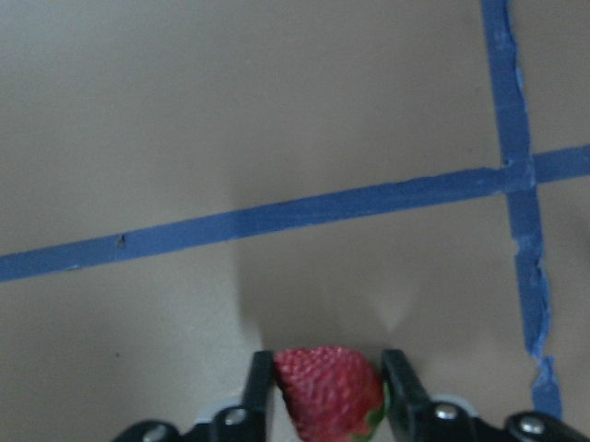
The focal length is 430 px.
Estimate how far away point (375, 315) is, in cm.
15.1
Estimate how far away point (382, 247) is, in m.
0.148
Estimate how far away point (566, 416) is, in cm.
15.0
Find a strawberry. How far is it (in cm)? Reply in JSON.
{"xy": [330, 386], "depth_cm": 13.4}
